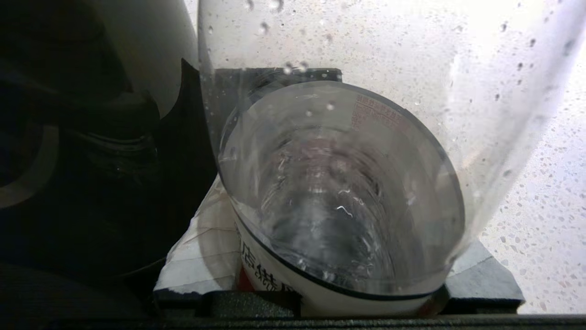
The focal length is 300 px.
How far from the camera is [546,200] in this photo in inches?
7.32

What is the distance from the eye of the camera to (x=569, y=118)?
21.5cm

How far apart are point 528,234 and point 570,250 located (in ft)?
0.076

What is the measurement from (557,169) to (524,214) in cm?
4.6

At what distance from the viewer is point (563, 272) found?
0.545ft

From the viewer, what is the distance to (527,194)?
0.188 metres

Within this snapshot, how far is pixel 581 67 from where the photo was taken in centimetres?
23.7

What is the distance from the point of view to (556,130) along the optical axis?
21.0cm

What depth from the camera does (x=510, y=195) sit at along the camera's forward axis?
0.621ft

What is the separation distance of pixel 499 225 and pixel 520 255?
0.064 ft

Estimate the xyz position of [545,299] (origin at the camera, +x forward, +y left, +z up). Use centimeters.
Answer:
(16.0, -13.9, -7.1)

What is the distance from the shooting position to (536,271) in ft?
0.547

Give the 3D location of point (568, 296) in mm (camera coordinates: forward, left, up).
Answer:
(161, -152, -70)

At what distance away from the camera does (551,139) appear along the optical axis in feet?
0.679

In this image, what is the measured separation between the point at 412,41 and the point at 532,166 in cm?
14.7

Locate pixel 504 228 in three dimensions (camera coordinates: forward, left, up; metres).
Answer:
(0.178, -0.130, -0.037)
